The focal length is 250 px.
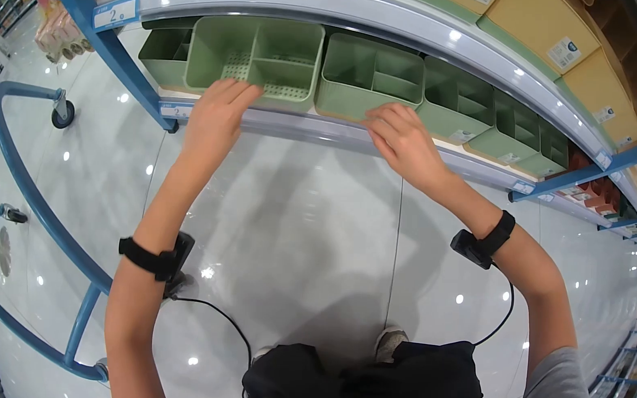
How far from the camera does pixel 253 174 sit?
54.0cm

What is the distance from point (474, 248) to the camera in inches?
11.01

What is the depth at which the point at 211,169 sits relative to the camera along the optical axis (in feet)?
0.823

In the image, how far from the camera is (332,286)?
0.515m

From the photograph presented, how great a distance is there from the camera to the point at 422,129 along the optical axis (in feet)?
0.943

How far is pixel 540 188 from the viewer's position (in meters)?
0.505

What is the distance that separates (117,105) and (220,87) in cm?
58.7

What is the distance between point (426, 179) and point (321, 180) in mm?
306

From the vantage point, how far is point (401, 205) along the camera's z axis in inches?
22.70

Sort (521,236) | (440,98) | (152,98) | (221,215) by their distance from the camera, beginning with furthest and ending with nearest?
(221,215)
(440,98)
(152,98)
(521,236)

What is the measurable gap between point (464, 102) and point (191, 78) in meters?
0.470

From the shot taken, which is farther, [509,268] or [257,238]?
[257,238]

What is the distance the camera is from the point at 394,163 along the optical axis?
29.8 cm

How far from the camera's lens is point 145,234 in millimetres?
216

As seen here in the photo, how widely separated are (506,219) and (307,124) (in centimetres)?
36.4

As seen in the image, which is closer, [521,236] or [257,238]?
[521,236]

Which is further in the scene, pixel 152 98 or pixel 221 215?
pixel 221 215

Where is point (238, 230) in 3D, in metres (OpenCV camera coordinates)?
(-0.169, 0.068, 0.510)

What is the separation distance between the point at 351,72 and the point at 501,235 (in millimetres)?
375

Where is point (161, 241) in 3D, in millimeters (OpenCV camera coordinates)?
(-165, 44, 222)

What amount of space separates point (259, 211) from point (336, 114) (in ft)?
0.849

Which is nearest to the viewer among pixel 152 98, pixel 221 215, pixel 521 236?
pixel 521 236

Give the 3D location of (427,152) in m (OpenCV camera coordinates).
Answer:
(0.131, -0.056, 0.276)
